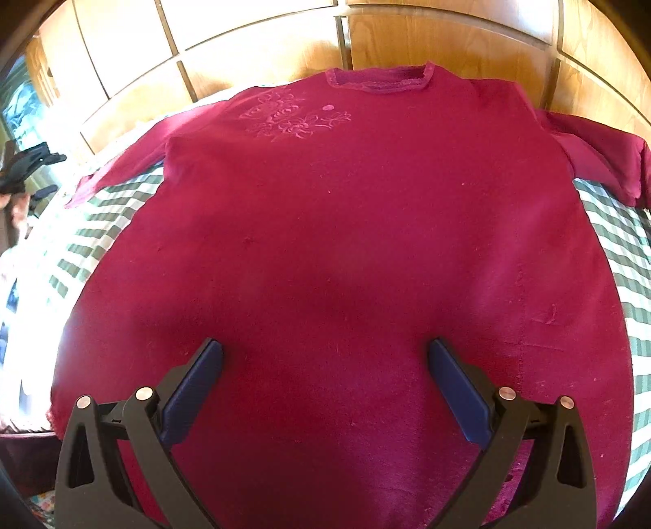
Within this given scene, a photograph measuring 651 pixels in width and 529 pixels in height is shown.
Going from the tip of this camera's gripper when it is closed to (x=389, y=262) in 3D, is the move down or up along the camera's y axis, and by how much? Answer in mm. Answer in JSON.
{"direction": "up", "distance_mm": 42}

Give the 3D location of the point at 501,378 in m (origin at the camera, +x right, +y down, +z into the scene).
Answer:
(0.077, 0.045, 0.084)

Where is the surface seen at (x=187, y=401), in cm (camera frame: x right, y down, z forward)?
(-4.8, 4.4, 7.1)

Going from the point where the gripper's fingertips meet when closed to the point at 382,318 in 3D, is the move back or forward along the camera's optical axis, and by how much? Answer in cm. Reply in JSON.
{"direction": "back", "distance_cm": 2.2}

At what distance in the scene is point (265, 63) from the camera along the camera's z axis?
1.219 ft

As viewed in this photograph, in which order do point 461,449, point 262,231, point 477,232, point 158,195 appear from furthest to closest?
1. point 158,195
2. point 262,231
3. point 477,232
4. point 461,449

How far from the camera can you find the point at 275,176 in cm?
16.1

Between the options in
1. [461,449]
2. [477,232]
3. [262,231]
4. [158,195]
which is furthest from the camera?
[158,195]

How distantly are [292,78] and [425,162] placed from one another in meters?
0.429

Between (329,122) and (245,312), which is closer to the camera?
(245,312)

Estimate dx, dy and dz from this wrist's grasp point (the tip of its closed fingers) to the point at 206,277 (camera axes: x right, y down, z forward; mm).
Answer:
(-68, -35, 4)

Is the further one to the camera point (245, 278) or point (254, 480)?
point (245, 278)

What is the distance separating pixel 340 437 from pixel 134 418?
76mm

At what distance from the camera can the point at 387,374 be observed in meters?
0.096

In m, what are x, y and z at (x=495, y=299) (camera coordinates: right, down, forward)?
(0.081, 0.012, 0.101)

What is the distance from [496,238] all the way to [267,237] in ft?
0.418

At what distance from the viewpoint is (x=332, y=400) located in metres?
0.094

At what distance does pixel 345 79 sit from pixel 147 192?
266 millimetres

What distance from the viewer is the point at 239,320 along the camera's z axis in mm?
118

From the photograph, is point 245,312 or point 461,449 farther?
point 245,312

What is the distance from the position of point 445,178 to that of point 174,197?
0.202 meters

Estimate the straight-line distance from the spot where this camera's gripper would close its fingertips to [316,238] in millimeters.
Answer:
56

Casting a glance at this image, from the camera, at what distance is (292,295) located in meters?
0.120

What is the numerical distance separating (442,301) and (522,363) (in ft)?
0.168

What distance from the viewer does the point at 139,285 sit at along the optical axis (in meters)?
0.140

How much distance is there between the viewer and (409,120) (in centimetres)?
17.1

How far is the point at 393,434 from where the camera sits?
8.4 cm
